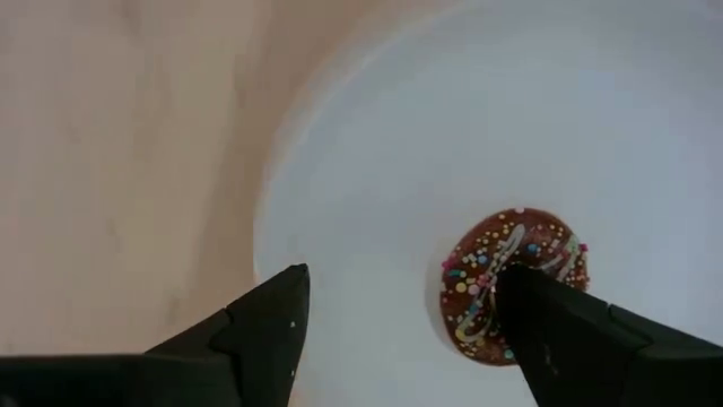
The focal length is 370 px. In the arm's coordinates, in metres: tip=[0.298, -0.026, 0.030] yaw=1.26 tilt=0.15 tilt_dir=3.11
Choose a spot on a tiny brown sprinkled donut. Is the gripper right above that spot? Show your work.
Tiny brown sprinkled donut: pixel (476, 265)
Going straight down, the gripper lands at: (395, 249)
Error right in the image ≈ 0.021 m
Error up in the image ≈ 0.006 m (measured parallel to the ground, though from here the point appears below the landing spot)
Image right, in the arm's axes = (cos(yaw), sin(yaw)) = (cos(1.26), sin(1.26)) = (0.306, 0.952)
Image up, in the arm's axes = (-sin(yaw), cos(yaw)) = (-0.952, 0.306)
Move = error right * image right + error up * image up = 0.021 * (0.306, 0.952) + 0.006 * (-0.952, 0.306) = (0.001, 0.022) m
Goal = tip + move = (0.298, -0.026) + (0.001, 0.022) = (0.299, -0.004) m
Length of the move = sqrt(0.001^2 + 0.022^2) = 0.022 m
Lined up (within 0.02 m)? 0.022 >= 0.02, so no
